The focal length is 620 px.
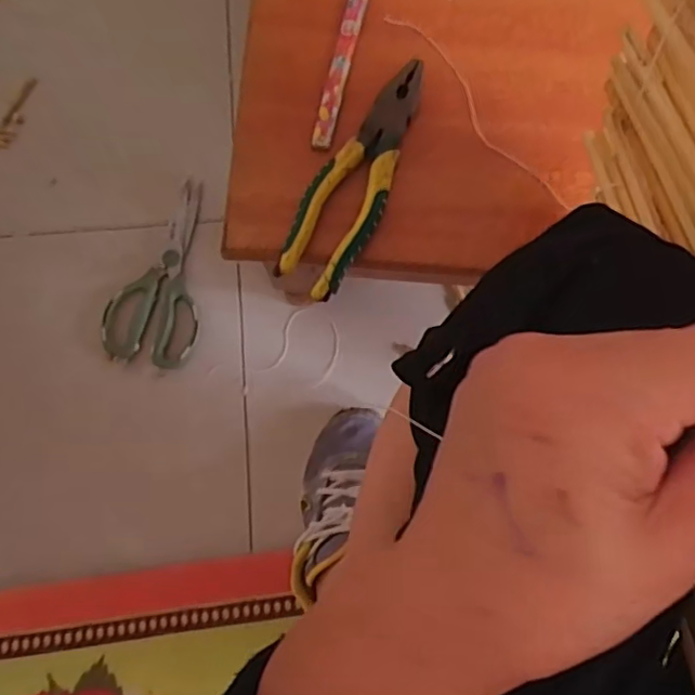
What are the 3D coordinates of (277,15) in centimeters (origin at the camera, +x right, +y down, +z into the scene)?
(-5.3, -25.0, 47.1)

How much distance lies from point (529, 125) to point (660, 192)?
147 mm

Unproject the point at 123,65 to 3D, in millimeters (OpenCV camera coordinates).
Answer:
(-291, -367, 812)

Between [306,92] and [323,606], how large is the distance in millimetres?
402

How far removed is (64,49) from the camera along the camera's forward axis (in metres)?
0.77

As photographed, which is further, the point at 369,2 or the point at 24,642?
the point at 24,642

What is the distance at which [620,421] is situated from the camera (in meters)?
0.14

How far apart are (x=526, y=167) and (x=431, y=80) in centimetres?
9.6

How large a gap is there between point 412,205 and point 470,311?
17.3 centimetres

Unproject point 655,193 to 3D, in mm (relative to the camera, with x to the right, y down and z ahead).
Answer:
(176, -88, 356)

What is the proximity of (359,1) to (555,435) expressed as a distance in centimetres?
44.3

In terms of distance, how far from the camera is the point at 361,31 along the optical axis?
1.550 ft

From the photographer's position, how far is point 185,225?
713mm

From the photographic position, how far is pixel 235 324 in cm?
70.1

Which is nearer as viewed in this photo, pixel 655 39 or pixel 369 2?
pixel 655 39

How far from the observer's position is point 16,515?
77.8cm

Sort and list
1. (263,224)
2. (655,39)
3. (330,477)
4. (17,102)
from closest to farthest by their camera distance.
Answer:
(655,39)
(263,224)
(330,477)
(17,102)

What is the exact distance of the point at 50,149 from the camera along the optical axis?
0.75m

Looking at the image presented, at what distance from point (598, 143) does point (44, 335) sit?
0.64 m

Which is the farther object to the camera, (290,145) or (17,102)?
(17,102)

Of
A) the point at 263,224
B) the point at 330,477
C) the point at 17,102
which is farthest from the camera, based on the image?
the point at 17,102

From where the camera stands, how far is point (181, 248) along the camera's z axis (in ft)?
2.31

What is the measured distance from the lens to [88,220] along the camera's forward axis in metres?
0.76
